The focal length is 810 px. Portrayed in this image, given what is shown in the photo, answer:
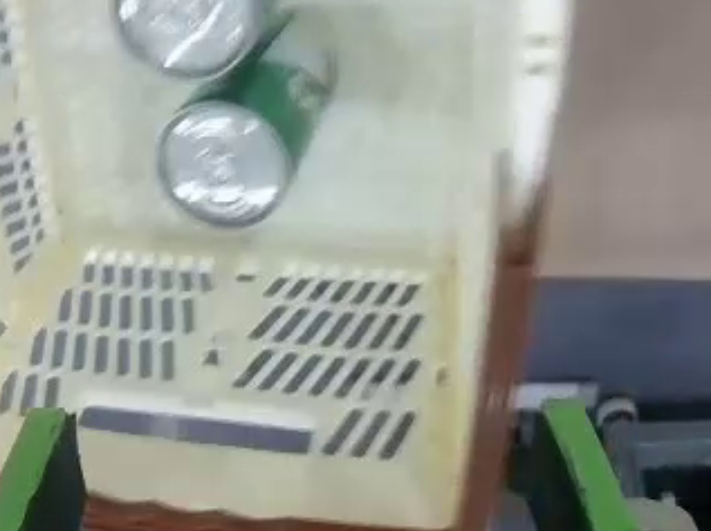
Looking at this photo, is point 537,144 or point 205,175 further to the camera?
point 205,175

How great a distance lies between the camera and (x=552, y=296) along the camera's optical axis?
1513mm

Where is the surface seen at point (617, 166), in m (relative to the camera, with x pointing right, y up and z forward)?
(0.141, 0.051, 0.419)

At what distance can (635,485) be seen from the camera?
54.32 inches

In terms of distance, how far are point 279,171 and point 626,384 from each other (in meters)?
1.463

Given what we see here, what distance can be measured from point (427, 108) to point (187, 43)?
0.554ft

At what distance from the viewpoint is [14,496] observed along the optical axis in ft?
0.348

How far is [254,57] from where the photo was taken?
0.315 m

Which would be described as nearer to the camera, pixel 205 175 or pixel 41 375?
pixel 205 175

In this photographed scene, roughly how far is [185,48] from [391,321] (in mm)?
191

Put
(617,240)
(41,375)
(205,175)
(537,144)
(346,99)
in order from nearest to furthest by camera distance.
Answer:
(537,144) → (205,175) → (41,375) → (346,99) → (617,240)

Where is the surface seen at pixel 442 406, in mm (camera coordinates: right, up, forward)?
(39, -62, 356)

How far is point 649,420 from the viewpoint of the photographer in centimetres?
164.4

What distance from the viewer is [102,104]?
42.3 centimetres

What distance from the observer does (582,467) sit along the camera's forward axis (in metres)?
0.119

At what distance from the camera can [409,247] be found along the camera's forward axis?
452 mm

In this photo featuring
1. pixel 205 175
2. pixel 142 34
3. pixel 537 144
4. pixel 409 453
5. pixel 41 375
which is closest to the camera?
pixel 537 144

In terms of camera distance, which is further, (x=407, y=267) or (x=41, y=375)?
(x=407, y=267)

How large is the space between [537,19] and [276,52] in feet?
0.517

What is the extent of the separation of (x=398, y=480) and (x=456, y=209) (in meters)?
0.170

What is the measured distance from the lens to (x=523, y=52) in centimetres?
19.5

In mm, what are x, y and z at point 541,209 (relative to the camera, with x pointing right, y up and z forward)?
(51, 15, 217)

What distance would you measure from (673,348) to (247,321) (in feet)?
4.403
